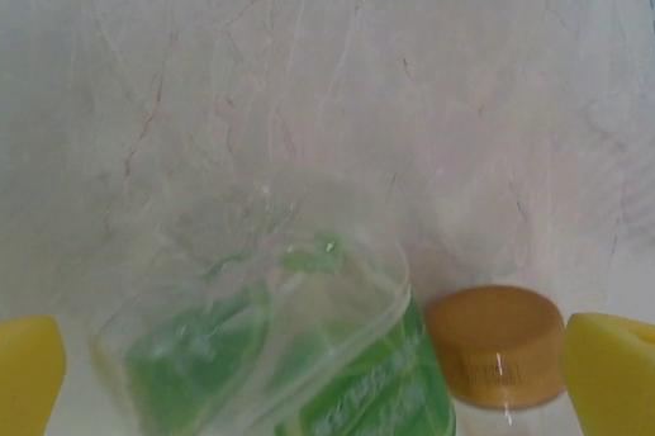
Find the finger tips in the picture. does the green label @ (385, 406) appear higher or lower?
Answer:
Lower
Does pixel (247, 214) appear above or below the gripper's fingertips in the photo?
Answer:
Above
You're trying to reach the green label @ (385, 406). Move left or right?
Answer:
Right
